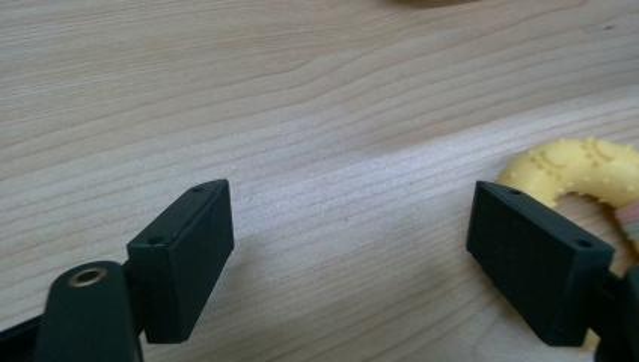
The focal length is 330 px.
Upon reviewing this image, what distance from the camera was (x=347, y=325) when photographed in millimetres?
102

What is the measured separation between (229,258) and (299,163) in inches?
1.68

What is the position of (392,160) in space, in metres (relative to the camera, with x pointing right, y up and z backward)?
(0.028, 0.008, -0.128)

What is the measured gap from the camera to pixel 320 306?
0.104 meters

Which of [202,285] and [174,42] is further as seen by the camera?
[174,42]

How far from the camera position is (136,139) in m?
0.128

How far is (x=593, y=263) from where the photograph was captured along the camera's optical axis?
0.203 ft

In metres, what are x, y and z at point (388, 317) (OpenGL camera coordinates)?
(0.022, -0.043, -0.103)

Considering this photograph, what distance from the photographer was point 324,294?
0.106 metres

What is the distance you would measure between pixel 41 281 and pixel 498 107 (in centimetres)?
18.2

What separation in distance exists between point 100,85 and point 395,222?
0.135 m

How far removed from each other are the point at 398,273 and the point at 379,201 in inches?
1.04

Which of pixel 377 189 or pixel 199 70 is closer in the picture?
pixel 377 189

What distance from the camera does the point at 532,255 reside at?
71mm

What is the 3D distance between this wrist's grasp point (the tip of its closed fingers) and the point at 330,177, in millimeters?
15

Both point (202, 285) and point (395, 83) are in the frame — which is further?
point (395, 83)

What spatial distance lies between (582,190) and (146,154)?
0.158m

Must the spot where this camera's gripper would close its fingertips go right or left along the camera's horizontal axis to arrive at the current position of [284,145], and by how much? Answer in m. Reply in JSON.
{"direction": "left", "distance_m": 0.024}

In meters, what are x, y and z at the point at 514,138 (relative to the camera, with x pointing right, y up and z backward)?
(0.081, 0.018, -0.135)

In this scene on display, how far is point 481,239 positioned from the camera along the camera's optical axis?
0.088 meters

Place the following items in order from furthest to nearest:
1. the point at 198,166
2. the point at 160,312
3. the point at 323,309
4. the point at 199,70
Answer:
the point at 199,70 → the point at 198,166 → the point at 323,309 → the point at 160,312

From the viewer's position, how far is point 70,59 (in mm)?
144

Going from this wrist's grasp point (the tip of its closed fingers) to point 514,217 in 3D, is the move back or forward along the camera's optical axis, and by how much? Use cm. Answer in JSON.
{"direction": "back", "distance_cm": 3.7}

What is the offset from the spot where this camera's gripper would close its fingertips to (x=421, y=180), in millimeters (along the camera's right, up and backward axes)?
(29, 8, -11)

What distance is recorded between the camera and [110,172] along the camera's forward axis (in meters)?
0.121

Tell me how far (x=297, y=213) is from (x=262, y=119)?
4.3 centimetres

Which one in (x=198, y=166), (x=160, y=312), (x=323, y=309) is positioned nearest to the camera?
(x=160, y=312)
